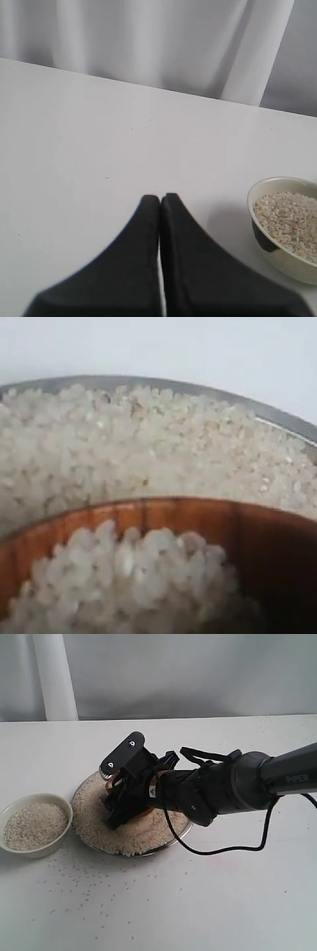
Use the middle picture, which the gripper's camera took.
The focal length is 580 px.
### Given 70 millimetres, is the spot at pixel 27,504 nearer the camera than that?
no

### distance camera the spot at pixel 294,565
about 111 millimetres

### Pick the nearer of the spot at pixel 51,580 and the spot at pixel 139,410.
the spot at pixel 51,580

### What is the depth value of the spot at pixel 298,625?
about 112 millimetres

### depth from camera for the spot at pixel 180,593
about 108 millimetres

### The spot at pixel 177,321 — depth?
about 266 millimetres

